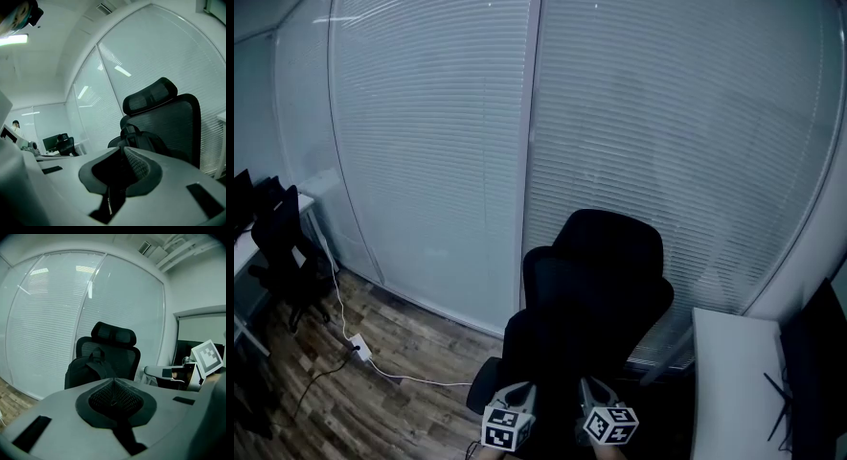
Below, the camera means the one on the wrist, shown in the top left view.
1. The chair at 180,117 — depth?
Approx. 10.0 in.
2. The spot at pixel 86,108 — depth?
Approx. 50.1 in.
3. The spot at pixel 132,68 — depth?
Approx. 23.3 in.
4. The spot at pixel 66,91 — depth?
Approx. 85.5 in.
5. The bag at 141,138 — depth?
Approx. 11.8 in.
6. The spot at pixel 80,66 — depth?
Approx. 50.7 in.
